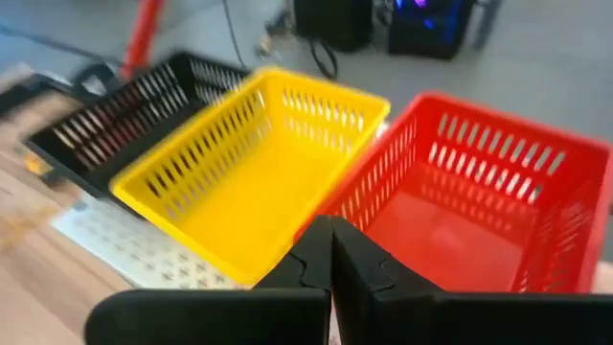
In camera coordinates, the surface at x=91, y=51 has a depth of 2.64 m.
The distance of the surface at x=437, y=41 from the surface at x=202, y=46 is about 1.82 m.
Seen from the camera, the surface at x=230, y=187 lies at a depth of 0.24 m.
